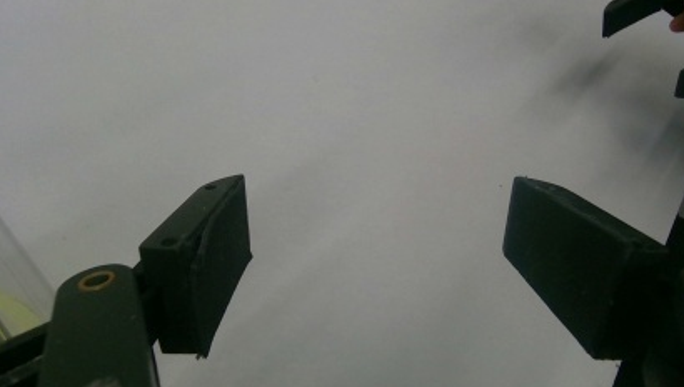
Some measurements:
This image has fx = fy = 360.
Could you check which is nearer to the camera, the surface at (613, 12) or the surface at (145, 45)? the surface at (145, 45)
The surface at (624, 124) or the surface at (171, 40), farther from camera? the surface at (624, 124)
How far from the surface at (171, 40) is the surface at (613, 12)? roughly 31.0 centimetres
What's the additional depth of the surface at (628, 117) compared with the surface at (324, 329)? roughly 13.5 centimetres
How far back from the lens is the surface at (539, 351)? roughly 19.7 centimetres
